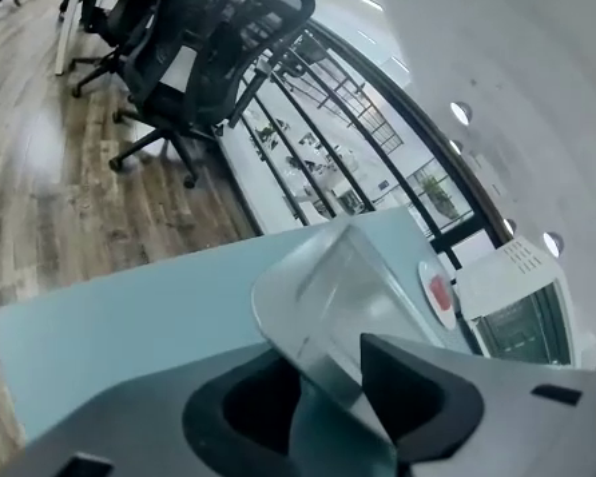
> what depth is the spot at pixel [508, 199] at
The depth is 3.51 meters.
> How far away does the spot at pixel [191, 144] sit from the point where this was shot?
Around 1.13 meters.
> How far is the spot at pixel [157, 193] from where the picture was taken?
About 0.89 meters from the camera.
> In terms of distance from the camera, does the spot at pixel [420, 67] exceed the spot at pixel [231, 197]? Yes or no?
yes
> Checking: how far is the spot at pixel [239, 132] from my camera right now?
The depth is 1.32 meters.
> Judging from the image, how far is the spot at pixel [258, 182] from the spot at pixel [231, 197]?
approx 0.19 meters
